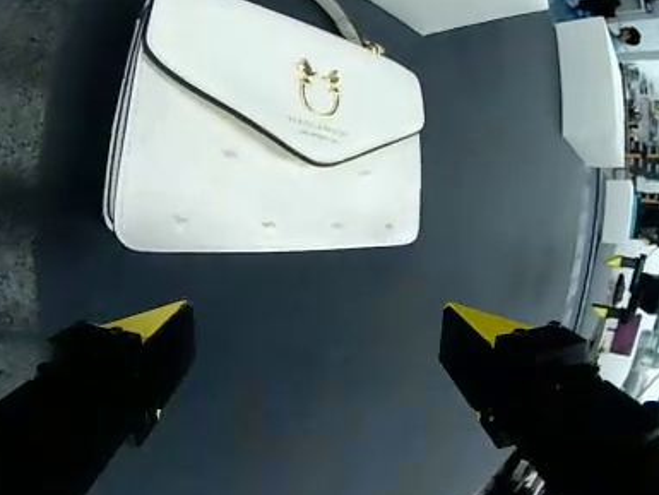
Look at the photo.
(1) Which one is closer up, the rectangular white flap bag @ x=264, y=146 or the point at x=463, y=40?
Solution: The rectangular white flap bag @ x=264, y=146
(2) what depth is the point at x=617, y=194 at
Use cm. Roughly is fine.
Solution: 140cm
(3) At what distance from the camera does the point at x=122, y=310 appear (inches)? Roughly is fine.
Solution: 8in
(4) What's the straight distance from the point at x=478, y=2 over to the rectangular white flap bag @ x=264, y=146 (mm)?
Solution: 225mm
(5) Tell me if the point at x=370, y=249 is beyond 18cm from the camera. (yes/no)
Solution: Yes
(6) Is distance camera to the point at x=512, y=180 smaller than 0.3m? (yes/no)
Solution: No
